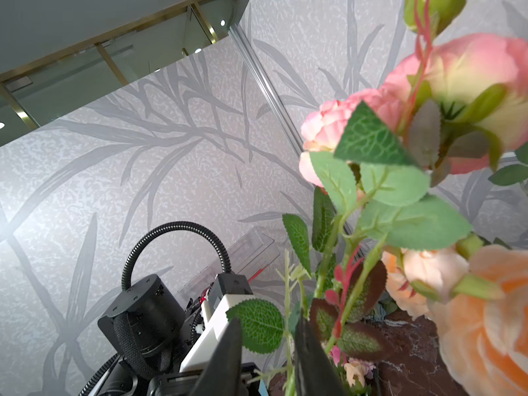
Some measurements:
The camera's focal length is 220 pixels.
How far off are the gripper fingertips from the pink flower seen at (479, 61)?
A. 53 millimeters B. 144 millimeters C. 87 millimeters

B.

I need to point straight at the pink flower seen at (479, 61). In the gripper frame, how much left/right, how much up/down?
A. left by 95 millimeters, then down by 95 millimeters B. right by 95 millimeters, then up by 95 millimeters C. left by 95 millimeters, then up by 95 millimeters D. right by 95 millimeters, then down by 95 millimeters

B.

